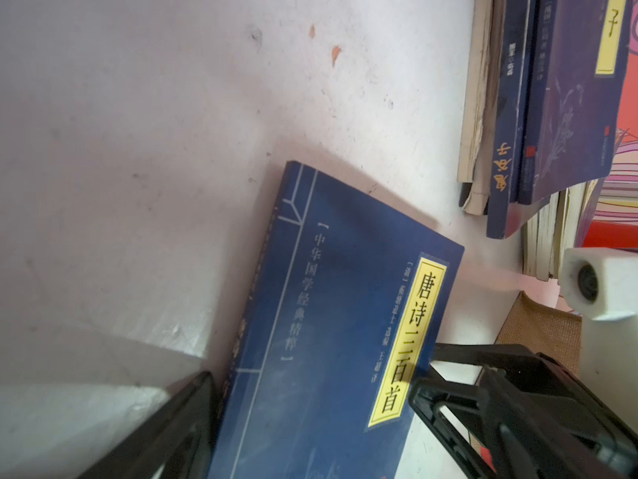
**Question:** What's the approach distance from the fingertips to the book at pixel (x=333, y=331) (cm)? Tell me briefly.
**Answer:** I'd say 2.8 cm.

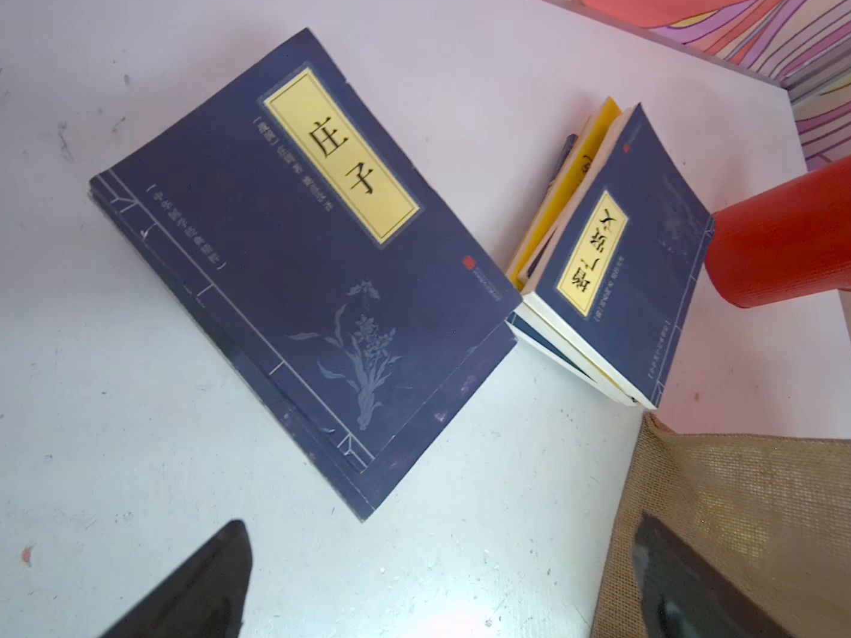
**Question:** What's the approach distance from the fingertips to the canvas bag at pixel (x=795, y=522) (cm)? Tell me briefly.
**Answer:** I'd say 10.3 cm.

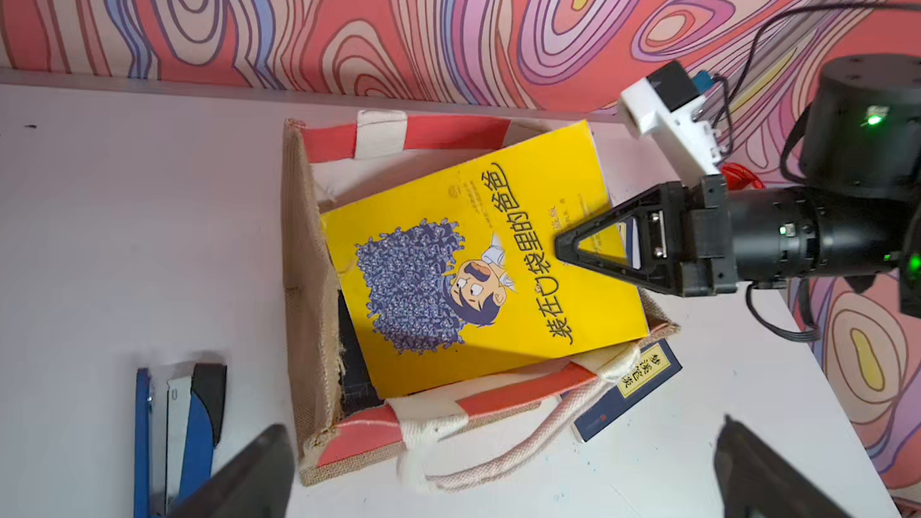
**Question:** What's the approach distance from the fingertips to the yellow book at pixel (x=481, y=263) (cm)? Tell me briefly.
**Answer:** I'd say 20.5 cm.

